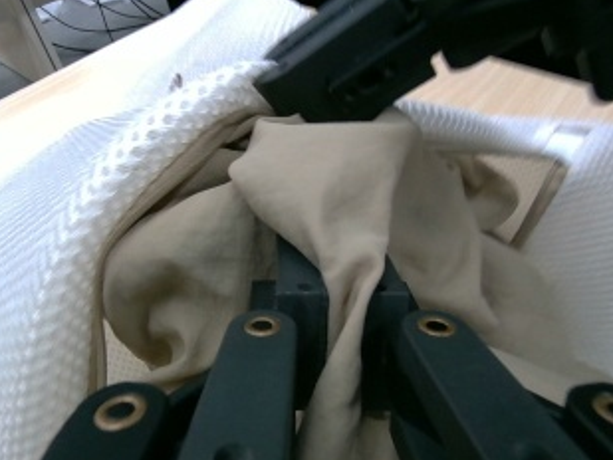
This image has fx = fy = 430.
<question>Which is farther out, pixel (30, 16) or the beige fabric at (344, 288)?</question>
<answer>Pixel (30, 16).</answer>
<question>Give me the direct distance from the beige fabric at (344, 288) to pixel (243, 238). In m, please.</question>
<answer>Around 0.026 meters.</answer>
<question>From where the camera stands, is pixel (467, 26) or pixel (282, 349) closer?</question>
<answer>Pixel (282, 349).</answer>
